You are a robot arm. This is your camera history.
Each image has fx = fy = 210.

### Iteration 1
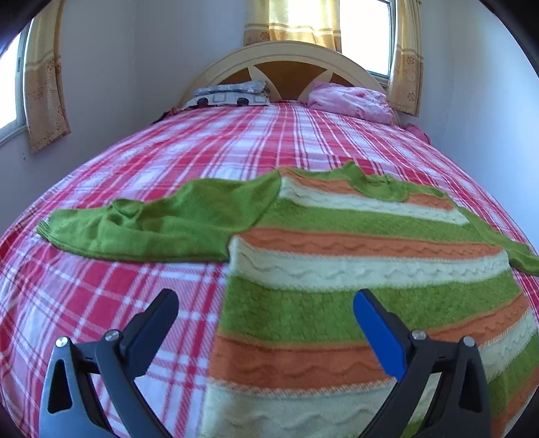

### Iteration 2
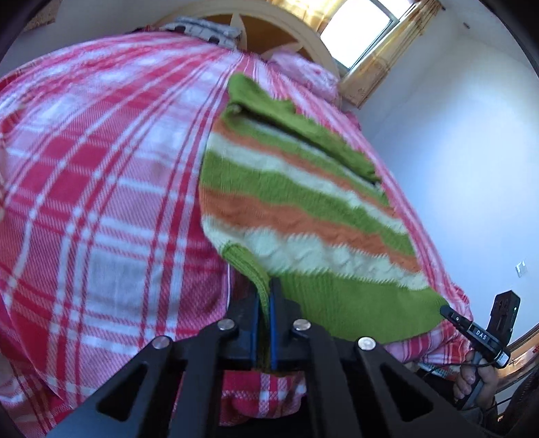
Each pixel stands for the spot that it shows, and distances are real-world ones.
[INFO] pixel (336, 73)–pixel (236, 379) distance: 2.164 m
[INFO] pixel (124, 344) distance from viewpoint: 0.087 m
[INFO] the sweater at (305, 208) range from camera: 0.229 m
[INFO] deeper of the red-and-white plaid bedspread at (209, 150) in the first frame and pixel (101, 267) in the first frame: the red-and-white plaid bedspread at (209, 150) in the first frame
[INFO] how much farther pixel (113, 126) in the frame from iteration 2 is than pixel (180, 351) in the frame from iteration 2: 0.103 m
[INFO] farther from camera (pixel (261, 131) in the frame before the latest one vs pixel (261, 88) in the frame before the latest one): pixel (261, 88) in the frame before the latest one
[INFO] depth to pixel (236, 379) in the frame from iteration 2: 0.113 m
